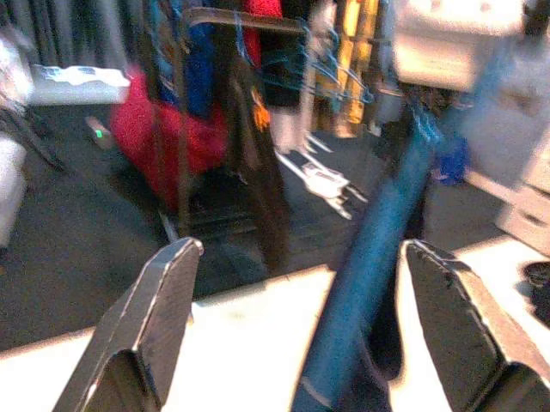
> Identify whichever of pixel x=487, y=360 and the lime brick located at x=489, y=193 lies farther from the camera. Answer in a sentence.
This photo doesn't show any lime brick.
